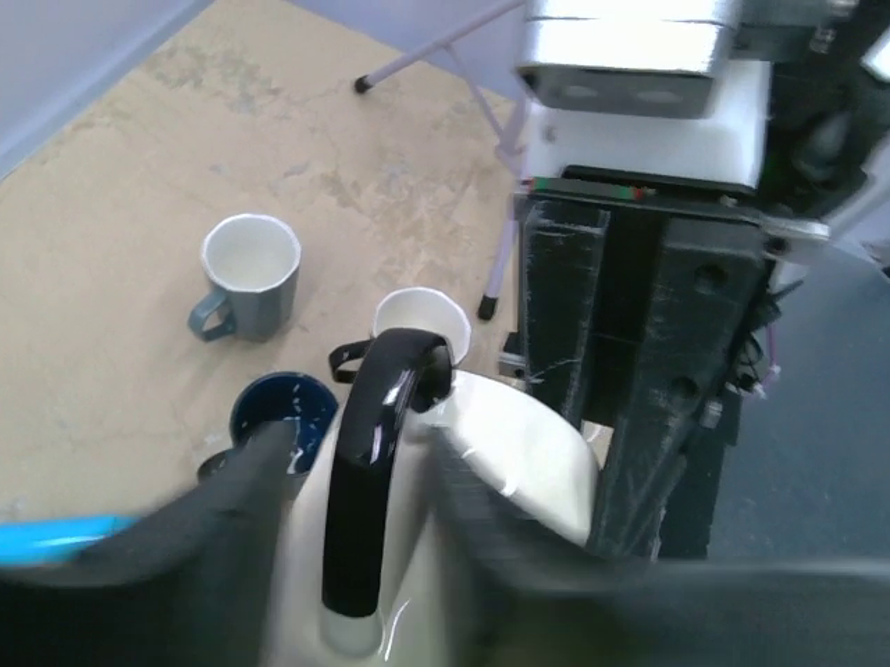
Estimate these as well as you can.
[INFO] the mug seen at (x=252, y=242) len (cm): 11
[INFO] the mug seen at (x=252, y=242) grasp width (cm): 7
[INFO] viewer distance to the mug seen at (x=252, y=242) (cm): 53
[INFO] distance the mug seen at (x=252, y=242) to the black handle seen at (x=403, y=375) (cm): 43
